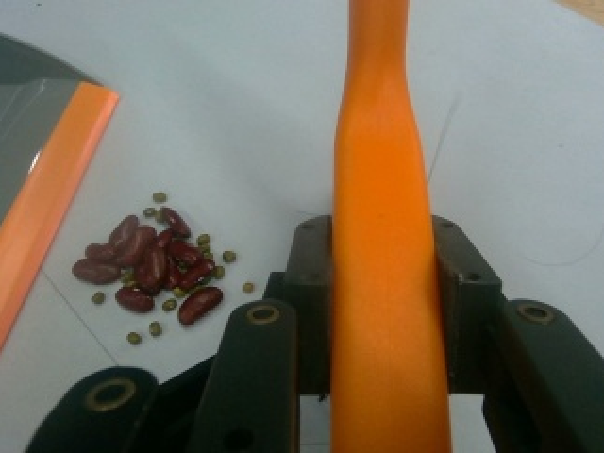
Need to know the nearer one: the spot at [452, 318] or the beans at pixel [151, 265].
(A) the spot at [452, 318]
(B) the beans at pixel [151, 265]
-> (A)
What distance separates the orange brush handle at pixel [382, 189] from the camera?
(A) 44 millimeters
(B) 96 millimeters
(C) 445 millimeters
(D) 206 millimeters
-> (B)
Give the depth of the spot at [178, 278] relative to the camera.
(A) 83 millimeters
(B) 23 millimeters
(C) 158 millimeters
(D) 43 millimeters
-> (C)
The spot at [570, 104] closer than 300 millimeters to the lens?
(A) Yes
(B) No
-> (A)
Depth to the spot at [367, 214], please.
(A) 93 millimeters
(B) 194 millimeters
-> (A)
Depth ordering question: the spot at [363, 46] in front of the spot at [274, 191] relative to the camera?
(A) No
(B) Yes
-> (B)
Please give distance of the orange brush handle at pixel [382, 189] from the beans at pixel [151, 265].
(A) 100 millimeters
(B) 57 millimeters
-> (A)
